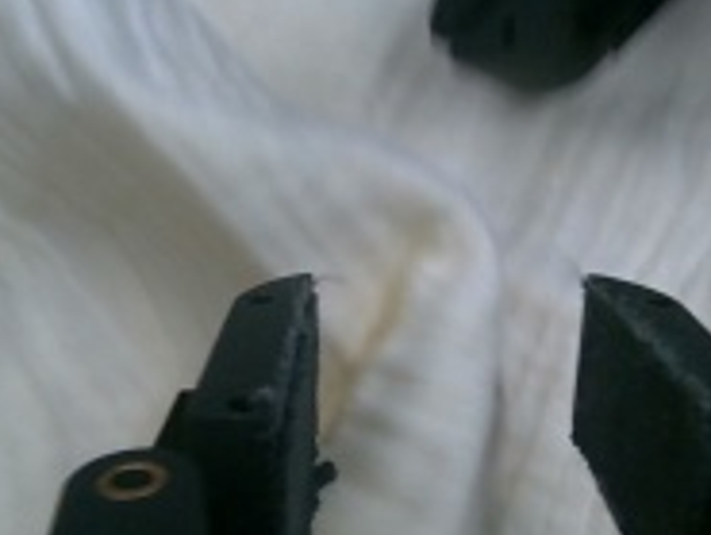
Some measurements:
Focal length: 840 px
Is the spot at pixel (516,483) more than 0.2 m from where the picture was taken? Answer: Nope.
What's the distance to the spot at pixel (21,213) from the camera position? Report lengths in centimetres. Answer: ~15.6 cm.
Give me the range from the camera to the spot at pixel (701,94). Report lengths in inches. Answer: ~7.0 in.
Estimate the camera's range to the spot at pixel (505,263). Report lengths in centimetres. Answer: ~15.4 cm.
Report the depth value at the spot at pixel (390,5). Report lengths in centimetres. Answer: ~18.6 cm.
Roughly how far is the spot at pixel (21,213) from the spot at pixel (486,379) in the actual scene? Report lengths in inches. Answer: ~3.6 in.
